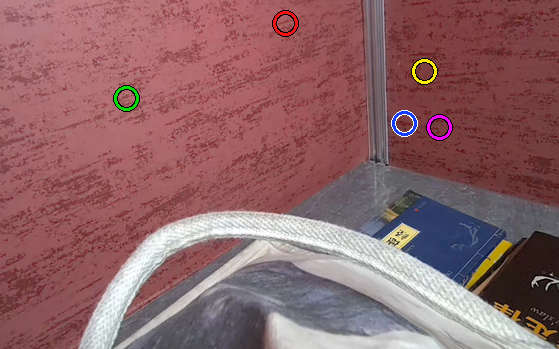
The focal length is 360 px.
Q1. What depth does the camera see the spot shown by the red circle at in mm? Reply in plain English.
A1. The depth is 654 millimetres.

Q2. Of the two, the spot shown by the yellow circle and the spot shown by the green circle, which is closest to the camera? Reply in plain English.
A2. It's the spot shown by the green circle.

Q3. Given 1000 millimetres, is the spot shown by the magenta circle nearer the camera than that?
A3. Yes

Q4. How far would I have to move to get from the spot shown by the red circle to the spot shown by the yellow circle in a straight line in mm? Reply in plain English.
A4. My estimate is 326 millimetres.

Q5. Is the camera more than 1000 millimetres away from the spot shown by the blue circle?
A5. No

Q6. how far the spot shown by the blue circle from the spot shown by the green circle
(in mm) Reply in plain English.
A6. Around 624 millimetres.

